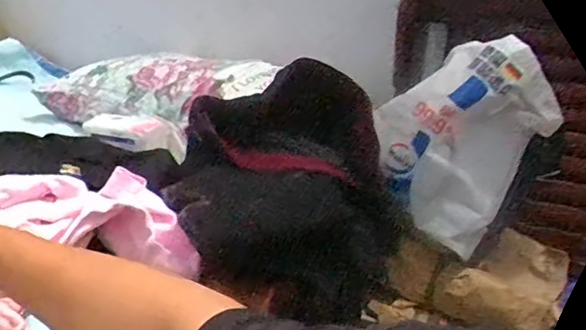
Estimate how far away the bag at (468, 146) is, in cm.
82.6
